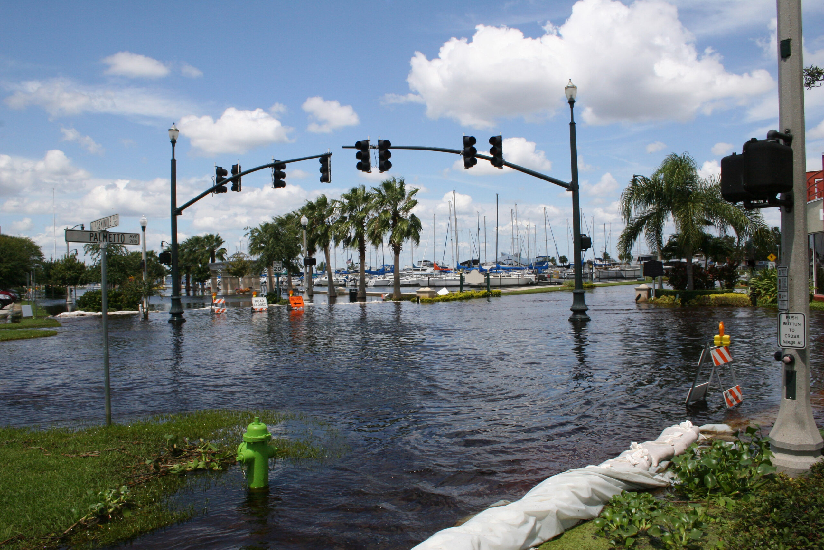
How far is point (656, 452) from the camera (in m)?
5.746
